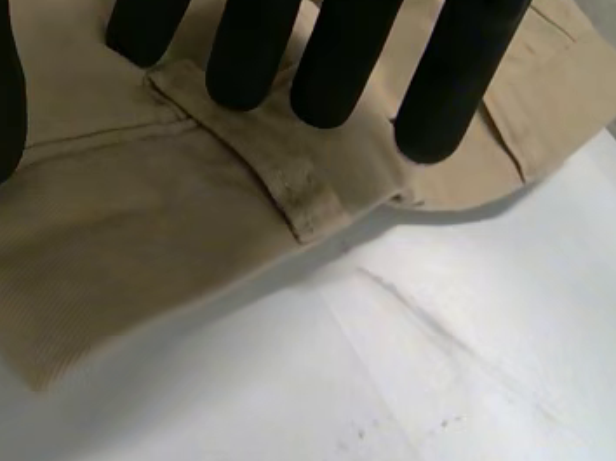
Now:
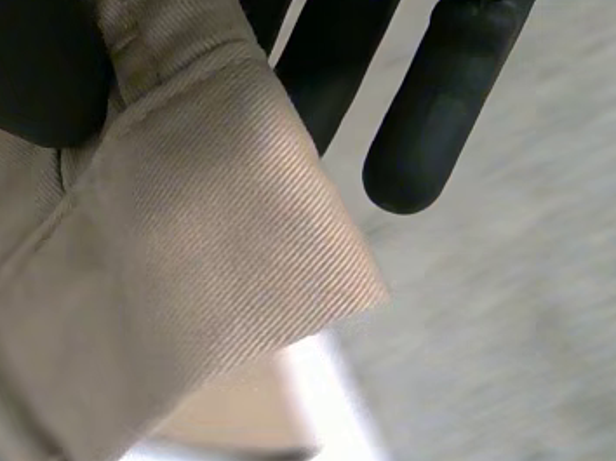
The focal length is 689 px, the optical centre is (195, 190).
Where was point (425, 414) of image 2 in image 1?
out of view
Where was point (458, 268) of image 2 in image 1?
out of view
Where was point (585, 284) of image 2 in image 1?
out of view
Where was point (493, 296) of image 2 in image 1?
out of view
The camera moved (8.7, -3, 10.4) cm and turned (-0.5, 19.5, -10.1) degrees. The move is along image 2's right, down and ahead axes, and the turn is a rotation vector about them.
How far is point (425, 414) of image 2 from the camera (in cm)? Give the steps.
Match in image 1: out of view, so can't triangulate
Estimated depth ≈ 53.1 cm
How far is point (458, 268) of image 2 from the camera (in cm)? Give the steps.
Match in image 1: out of view, so can't triangulate
Estimated depth ≈ 52.4 cm
